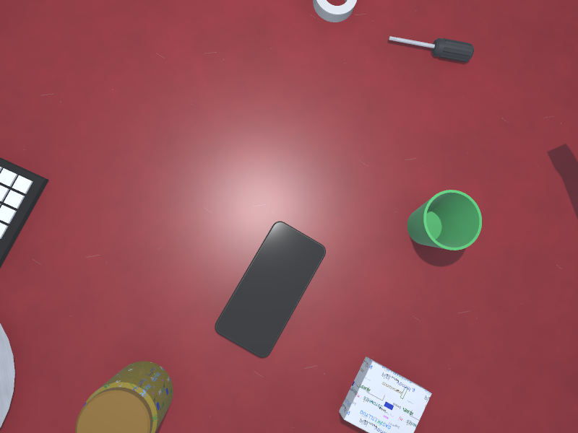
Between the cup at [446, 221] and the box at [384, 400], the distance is 9.0 inches.
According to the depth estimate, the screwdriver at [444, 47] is 23.3 inches from the camera.
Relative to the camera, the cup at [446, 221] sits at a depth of 22.5 inches.
